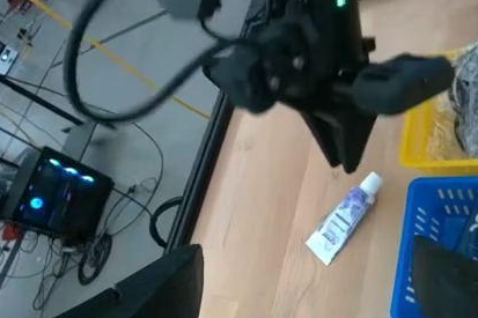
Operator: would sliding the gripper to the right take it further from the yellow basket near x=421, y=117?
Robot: Nope.
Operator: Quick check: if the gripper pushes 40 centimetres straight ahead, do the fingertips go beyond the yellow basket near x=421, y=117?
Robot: Yep.
